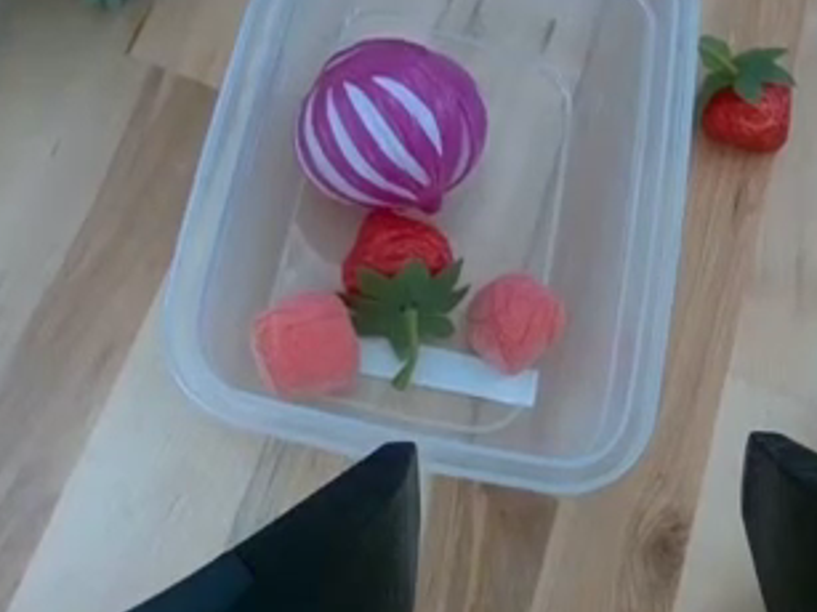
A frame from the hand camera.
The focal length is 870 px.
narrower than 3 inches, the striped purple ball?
Yes.
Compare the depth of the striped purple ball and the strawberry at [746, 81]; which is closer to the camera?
The striped purple ball.
